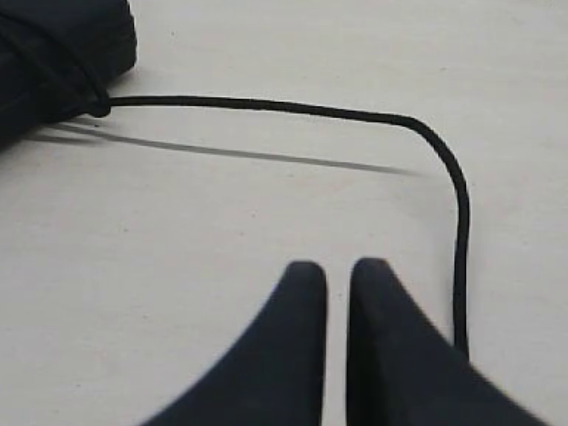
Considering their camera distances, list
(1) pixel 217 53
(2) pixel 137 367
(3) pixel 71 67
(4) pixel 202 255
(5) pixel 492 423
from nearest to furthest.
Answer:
(5) pixel 492 423, (2) pixel 137 367, (4) pixel 202 255, (3) pixel 71 67, (1) pixel 217 53

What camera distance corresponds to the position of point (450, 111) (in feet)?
1.673

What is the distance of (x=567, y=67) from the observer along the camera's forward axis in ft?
1.845

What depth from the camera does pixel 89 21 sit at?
47.2 cm

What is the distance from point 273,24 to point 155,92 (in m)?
0.143

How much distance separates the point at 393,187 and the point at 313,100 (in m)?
0.110

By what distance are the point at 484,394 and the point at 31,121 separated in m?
0.436

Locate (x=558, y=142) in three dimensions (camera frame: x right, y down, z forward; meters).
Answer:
(0.185, -0.047, 0.481)

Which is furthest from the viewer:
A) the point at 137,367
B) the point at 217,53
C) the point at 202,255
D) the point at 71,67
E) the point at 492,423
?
the point at 217,53

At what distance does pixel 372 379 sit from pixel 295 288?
2.2cm

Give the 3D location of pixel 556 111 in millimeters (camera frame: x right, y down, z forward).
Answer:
(196, -73, 512)

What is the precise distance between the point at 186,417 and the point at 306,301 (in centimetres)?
3.1

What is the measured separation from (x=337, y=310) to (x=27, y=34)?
25.7 cm

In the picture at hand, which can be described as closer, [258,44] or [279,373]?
[279,373]

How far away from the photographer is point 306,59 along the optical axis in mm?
566

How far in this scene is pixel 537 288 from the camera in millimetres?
380

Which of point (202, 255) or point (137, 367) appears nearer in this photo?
point (137, 367)

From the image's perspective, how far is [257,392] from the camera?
0.078 meters

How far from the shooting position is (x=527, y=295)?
376 millimetres

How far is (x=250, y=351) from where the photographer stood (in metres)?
0.088

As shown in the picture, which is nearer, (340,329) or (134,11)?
(340,329)

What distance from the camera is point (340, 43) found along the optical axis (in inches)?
23.08

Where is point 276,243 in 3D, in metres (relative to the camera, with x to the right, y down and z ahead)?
(-0.004, 0.017, 0.404)
